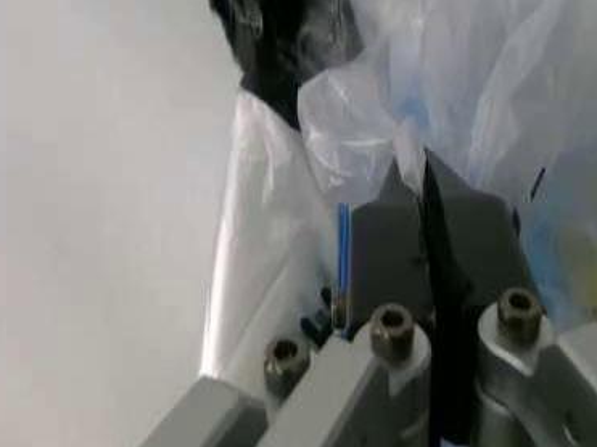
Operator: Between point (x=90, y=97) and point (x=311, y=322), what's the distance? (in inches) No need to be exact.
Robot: ~9 inches.
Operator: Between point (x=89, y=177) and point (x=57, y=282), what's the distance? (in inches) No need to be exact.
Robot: ~4 inches.
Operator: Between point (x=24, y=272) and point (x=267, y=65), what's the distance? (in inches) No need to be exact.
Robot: ~13 inches.
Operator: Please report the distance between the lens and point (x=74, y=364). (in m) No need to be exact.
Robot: ~0.52 metres.
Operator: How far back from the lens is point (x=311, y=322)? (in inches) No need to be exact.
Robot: ~12 inches.
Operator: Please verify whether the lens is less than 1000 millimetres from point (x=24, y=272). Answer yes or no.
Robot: Yes.
